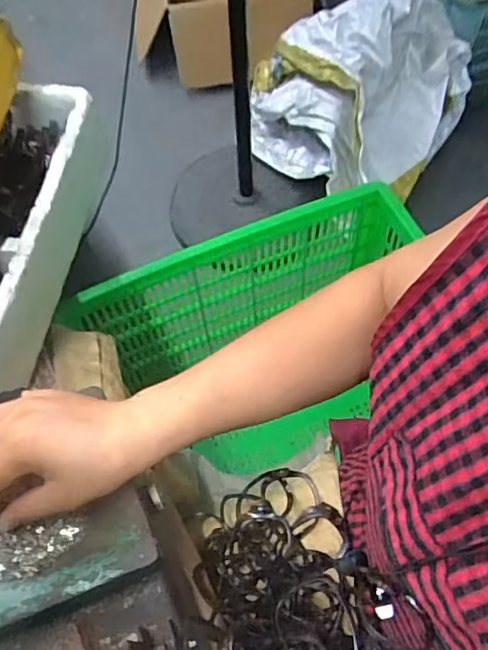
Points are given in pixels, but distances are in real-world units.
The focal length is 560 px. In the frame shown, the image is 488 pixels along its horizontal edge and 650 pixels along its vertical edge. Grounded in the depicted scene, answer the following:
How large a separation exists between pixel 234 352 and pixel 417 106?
1.173m

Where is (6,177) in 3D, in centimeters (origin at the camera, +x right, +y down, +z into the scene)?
(-24.6, -14.8, 61.8)

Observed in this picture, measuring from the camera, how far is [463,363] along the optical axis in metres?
0.268

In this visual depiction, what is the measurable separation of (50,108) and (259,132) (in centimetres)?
104.1

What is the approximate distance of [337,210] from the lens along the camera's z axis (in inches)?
42.28

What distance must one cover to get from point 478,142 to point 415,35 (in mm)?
436

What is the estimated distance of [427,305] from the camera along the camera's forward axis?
11.30 inches

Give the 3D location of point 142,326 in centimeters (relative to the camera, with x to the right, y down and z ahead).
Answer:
(-20.0, 0.9, 112.7)

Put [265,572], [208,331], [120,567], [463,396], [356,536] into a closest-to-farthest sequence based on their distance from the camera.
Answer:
1. [463,396]
2. [120,567]
3. [265,572]
4. [356,536]
5. [208,331]

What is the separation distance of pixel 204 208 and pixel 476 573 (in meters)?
1.482

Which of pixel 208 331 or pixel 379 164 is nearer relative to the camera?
pixel 208 331

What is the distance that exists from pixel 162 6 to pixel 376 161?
0.797 meters

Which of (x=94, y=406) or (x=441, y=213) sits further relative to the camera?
(x=441, y=213)

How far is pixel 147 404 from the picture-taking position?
373 millimetres

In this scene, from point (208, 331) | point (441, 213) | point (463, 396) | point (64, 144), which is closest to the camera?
point (463, 396)

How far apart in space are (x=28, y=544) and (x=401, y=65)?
1333mm

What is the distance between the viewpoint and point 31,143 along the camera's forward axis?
622 mm

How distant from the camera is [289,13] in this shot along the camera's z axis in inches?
75.84

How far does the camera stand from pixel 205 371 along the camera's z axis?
387 millimetres

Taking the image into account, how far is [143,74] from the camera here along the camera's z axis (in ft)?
5.353

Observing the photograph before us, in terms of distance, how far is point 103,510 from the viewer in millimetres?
390

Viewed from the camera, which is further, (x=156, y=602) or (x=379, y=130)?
(x=379, y=130)

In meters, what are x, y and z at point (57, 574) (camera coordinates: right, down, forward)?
(-0.129, 0.170, 0.362)
